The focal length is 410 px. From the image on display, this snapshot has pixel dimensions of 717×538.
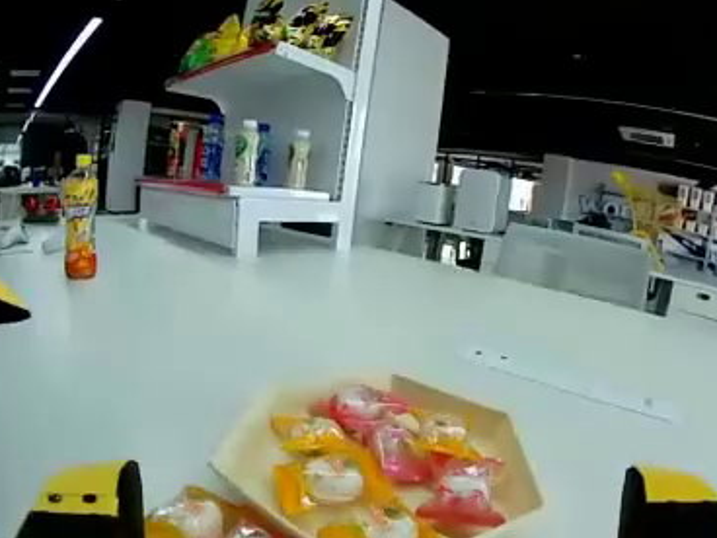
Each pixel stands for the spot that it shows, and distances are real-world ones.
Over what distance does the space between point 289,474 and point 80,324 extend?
0.39 meters

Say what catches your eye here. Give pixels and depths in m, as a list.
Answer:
- orange bottle (80, 219): 0.593 m
- power strip (575, 384): 0.430 m
- bowl (517, 476): 0.225 m

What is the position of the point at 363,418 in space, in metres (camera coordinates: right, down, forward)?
(0.003, 0.112, 0.295)

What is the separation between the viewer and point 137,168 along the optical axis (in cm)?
608.4

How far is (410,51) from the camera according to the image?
120.46 inches

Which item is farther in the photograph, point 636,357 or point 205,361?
point 636,357

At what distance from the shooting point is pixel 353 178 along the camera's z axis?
1.20 m

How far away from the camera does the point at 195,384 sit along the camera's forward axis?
359 millimetres

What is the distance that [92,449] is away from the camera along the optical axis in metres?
0.23

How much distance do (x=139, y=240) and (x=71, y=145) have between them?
581.0 centimetres

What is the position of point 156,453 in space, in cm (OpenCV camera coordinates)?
(-14.7, 13.1, 24.8)

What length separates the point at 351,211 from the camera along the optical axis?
122.6cm

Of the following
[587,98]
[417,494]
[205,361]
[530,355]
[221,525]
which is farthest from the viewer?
[587,98]

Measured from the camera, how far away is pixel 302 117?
1207 millimetres

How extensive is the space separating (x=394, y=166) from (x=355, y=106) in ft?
6.72

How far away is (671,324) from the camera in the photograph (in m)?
0.74

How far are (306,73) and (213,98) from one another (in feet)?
1.82

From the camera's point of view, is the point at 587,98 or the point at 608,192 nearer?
the point at 587,98
